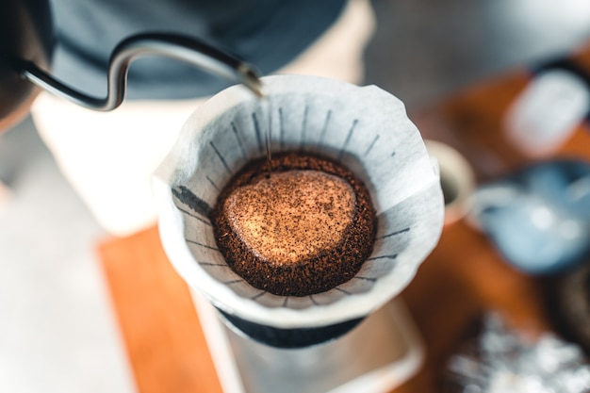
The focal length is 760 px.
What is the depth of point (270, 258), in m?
0.310
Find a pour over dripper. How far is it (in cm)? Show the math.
Location: (326, 135)
Edges: (156, 197), (439, 188)
Span in pixels = sqrt((439 - 156)^2 + (197 - 188)^2) = 283 px
Real span ≈ 11.8 cm
Depth = focal length * real span / span in pixels = 760 * 11.8 / 283 = 31.7 cm
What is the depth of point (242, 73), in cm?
25.3
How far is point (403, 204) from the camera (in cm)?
32.2
